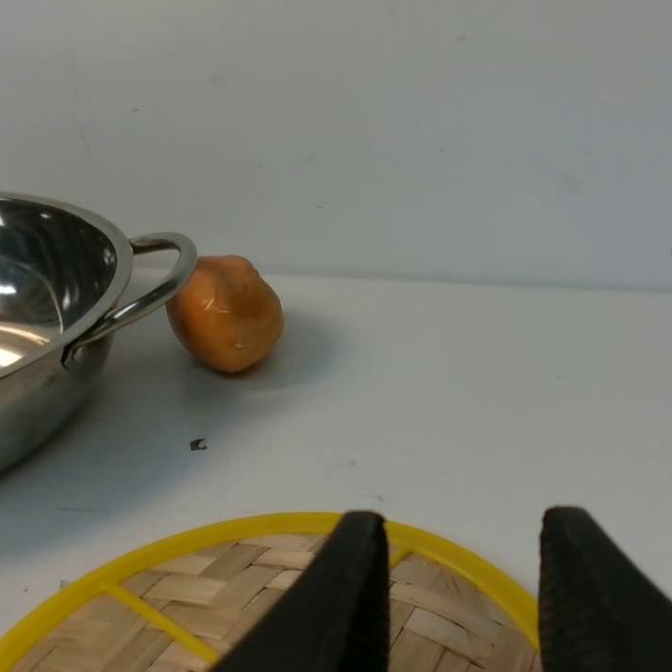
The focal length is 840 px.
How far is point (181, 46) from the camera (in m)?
0.528
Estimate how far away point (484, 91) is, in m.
0.522
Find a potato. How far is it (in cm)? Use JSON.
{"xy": [223, 311], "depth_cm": 44.7}
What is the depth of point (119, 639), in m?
0.298
